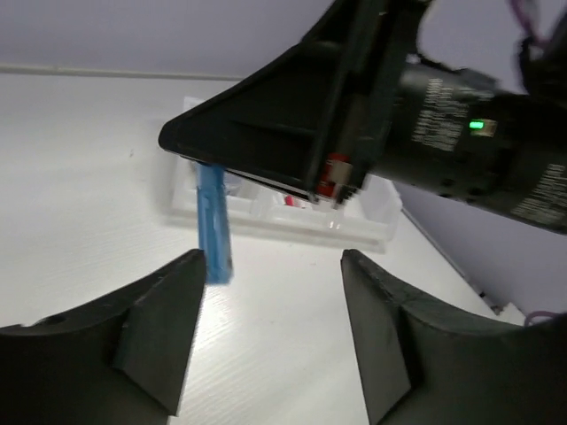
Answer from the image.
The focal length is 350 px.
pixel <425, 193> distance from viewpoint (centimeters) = 71.5
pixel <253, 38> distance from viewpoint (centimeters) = 74.6
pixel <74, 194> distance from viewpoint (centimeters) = 41.7
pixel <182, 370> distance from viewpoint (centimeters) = 11.8
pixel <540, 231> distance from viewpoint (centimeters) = 58.7
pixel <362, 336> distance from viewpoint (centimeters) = 11.2
